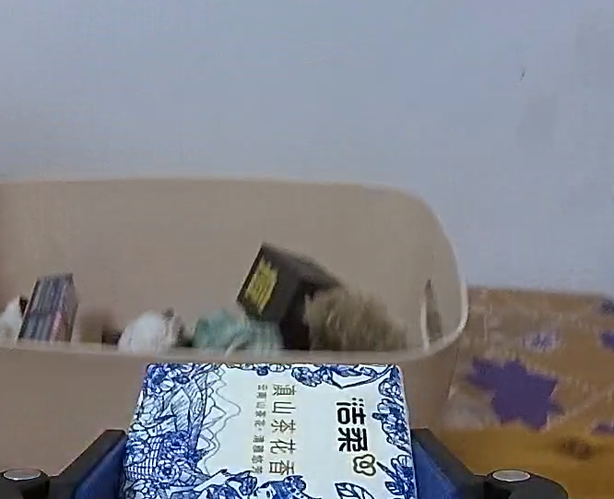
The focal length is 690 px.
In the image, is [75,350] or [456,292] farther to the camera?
[456,292]

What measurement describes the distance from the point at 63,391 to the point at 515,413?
0.275m

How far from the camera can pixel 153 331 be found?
334 mm

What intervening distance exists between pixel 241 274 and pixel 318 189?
0.074 metres

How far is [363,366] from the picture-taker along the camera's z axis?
144mm

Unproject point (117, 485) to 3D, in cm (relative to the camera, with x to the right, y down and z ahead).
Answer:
(-3.5, 4.4, 11.9)

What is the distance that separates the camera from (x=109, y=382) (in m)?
0.232

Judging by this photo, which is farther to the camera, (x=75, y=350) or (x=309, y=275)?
(x=309, y=275)

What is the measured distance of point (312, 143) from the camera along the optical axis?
536mm

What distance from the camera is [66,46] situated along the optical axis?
0.523 metres

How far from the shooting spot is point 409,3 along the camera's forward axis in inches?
19.26

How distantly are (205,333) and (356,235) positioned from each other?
132 millimetres

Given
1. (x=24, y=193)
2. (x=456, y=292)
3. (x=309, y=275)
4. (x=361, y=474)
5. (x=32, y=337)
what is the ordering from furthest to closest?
1. (x=24, y=193)
2. (x=32, y=337)
3. (x=309, y=275)
4. (x=456, y=292)
5. (x=361, y=474)

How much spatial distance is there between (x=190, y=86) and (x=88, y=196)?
0.148m

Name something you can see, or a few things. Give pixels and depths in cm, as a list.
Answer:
- tissue pack (267, 459): 12.6 cm

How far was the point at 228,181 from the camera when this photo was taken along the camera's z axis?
1.372 feet

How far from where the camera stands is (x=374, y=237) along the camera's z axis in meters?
0.414

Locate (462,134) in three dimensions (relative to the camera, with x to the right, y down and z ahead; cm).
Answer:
(12.1, -9.0, 52.2)
